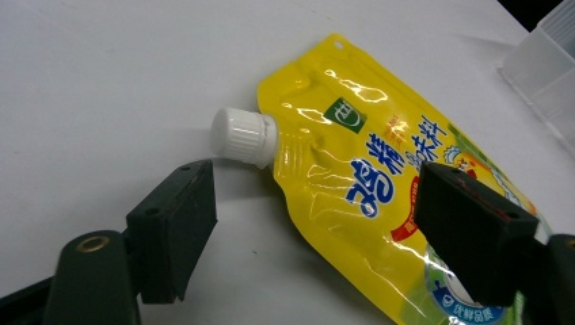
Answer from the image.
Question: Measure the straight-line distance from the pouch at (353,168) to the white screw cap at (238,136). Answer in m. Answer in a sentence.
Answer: Taking depth into account, the pouch at (353,168) and the white screw cap at (238,136) are 0.053 m apart.

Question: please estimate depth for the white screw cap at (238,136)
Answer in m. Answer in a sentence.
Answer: In this image, the depth of the white screw cap at (238,136) is roughly 0.121 m.

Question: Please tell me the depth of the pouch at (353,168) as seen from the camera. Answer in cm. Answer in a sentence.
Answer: Measured from the camera, the pouch at (353,168) is 13.2 cm away.

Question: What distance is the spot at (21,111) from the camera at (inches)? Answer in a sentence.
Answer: The estimated depth of the spot at (21,111) from the camera is 4.3 in.

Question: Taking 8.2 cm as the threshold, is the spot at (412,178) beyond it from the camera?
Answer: yes

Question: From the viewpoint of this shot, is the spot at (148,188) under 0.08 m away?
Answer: no

